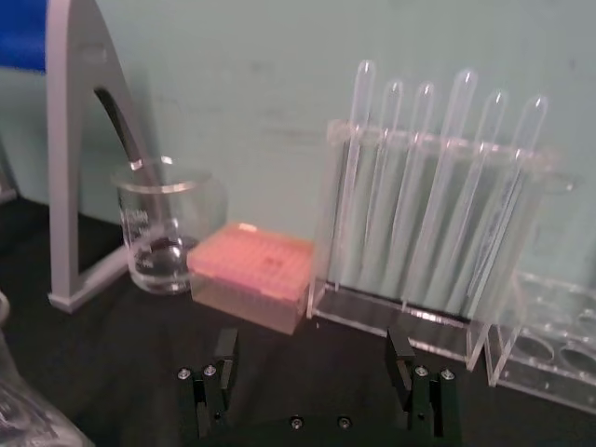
what is distance of the surface at x=321, y=198 to the camera
Measure in mm.
Answer:
376
Is the surface at x=33, y=176 set back farther from the camera than the surface at x=174, y=243? Answer yes or no.
Answer:
Yes.
Give me the range from the camera to the surface at x=24, y=247. Measure in mm.
Answer:
431
Camera-to-surface at x=517, y=69 range, in mm?
Answer:
275
